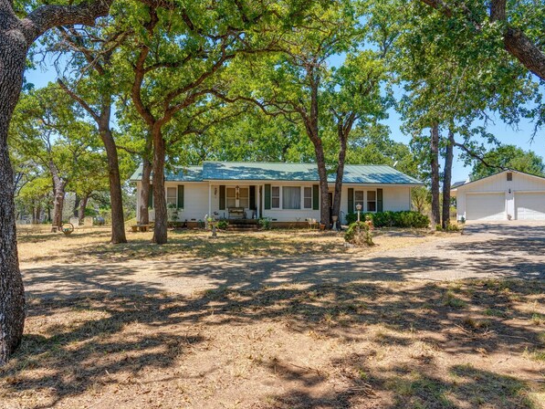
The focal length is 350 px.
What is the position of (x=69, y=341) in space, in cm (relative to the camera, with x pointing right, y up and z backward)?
(-220, -149, -370)

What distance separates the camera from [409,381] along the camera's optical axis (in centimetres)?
288

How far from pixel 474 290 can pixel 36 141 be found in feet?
74.9

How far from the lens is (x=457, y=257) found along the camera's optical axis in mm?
9026

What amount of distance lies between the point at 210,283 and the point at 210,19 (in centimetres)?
583

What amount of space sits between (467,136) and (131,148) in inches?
825

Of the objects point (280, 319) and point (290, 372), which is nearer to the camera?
point (290, 372)

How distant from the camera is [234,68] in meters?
13.1

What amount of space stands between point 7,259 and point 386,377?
3.70 metres

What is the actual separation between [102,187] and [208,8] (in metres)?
29.4

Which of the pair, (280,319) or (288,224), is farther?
(288,224)

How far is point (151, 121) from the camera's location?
1256 cm

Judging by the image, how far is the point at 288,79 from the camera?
1522 centimetres

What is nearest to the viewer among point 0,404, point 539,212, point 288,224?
point 0,404

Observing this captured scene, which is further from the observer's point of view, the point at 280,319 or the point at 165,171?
the point at 165,171

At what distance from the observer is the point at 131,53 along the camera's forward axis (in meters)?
10.5

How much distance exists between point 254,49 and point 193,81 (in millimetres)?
3168

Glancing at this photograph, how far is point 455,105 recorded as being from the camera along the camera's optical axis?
959 cm

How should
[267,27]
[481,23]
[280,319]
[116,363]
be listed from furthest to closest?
[267,27]
[481,23]
[280,319]
[116,363]

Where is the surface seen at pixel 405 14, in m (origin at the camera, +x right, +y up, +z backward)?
(3.69, 5.28, -9.69)

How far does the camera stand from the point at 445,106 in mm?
9937

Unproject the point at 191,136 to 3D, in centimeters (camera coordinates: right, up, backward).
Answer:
(-476, 397, -2011)

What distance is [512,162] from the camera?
5275cm
